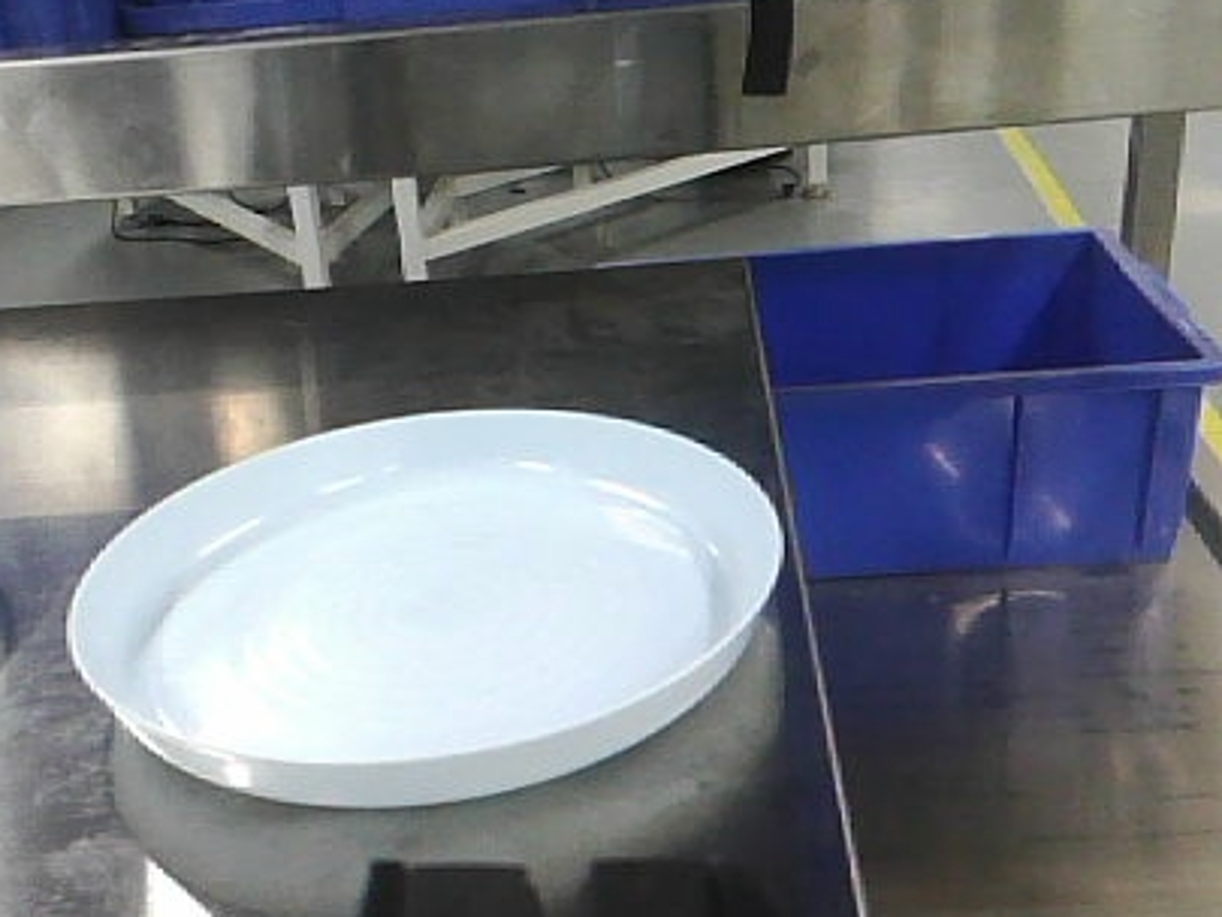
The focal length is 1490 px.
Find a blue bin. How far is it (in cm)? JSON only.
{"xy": [988, 399], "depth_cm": 110.4}
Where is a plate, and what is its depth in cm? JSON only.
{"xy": [451, 604], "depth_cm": 40.0}
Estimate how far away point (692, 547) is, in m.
0.410
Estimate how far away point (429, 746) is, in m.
0.345
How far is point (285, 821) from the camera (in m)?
0.326
